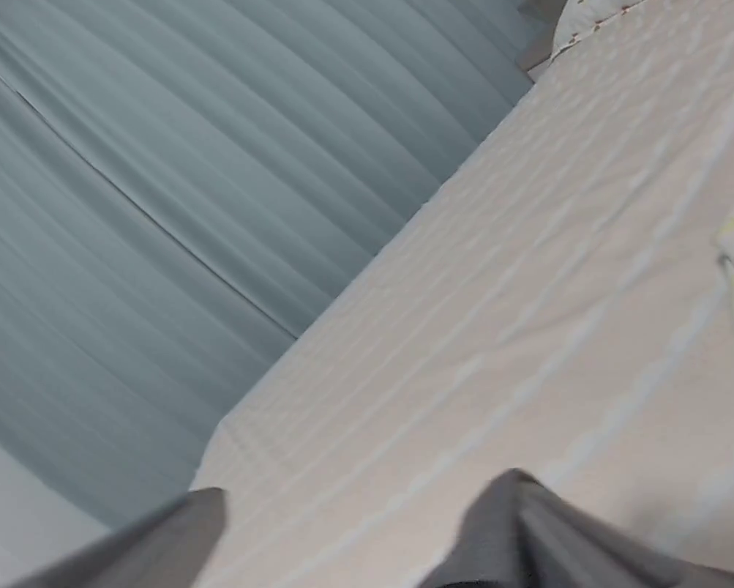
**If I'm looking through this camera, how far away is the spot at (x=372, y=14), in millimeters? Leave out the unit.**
1150

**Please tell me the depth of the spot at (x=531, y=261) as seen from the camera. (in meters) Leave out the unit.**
0.389

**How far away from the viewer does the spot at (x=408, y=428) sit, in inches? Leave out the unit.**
14.1

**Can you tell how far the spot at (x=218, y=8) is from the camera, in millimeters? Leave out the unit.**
1083

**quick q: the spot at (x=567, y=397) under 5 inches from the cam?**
no

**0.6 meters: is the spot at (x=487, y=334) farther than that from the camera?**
no

